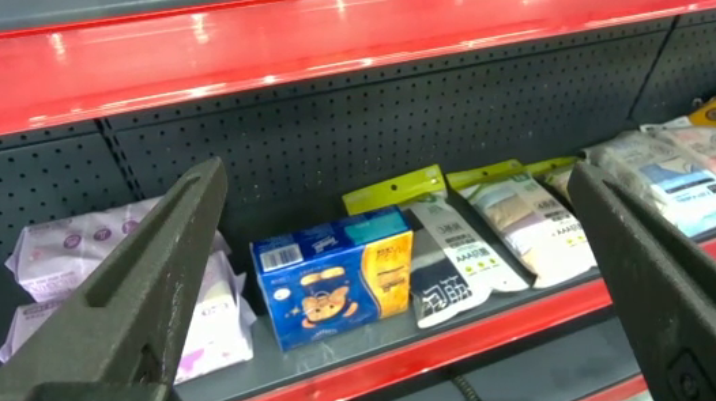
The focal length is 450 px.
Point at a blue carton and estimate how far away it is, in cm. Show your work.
Location: (331, 276)
Edges: (264, 298), (410, 256)
Size in the image = √((410 - 264)² + (298 - 256)²) = 152 px
Actual size ≈ 16.0 cm
Depth = focal length × actual size / size in the image = 450 × 16.0 / 152 = 47.4 cm
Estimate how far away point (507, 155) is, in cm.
76.1
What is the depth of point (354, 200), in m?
0.670
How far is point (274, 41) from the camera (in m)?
0.218
